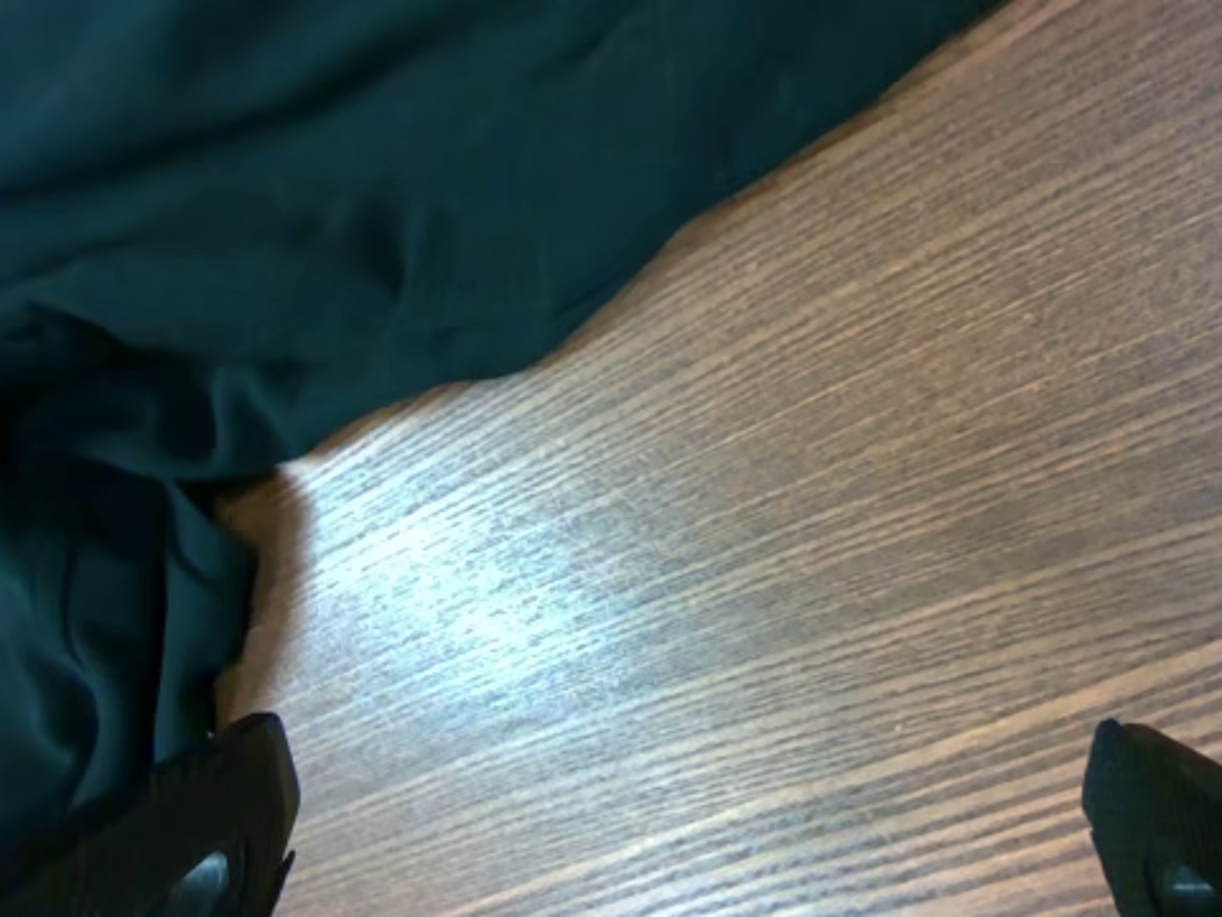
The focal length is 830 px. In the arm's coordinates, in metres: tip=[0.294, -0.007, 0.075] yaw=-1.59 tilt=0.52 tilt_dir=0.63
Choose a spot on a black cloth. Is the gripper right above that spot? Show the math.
Black cloth: at (276, 212)
Going straight down, the gripper lands at: (841, 611)
Gap right in the picture ≈ -0.154 m
Gap up in the picture ≈ 0.098 m
Picture right, in the arm's axes = (cos(yaw), sin(yaw)) = (cos(-1.59), sin(-1.59)) = (-0.019, -1.000)
Picture up, in the arm's axes = (-sin(yaw), cos(yaw)) = (1.000, -0.019)
Move = gap right * picture right + gap up * picture up = -0.154 * (-0.019, -1.000) + 0.098 * (1.000, -0.019) = (0.101, 0.152) m
Goal = tip + move = (0.294, -0.007) + (0.101, 0.152) = (0.395, 0.145) m
Distance to move = sqrt(0.101^2 + 0.152^2) = 0.182 m
Lined up (within 0.02 m)? 0.182 >= 0.02, so no
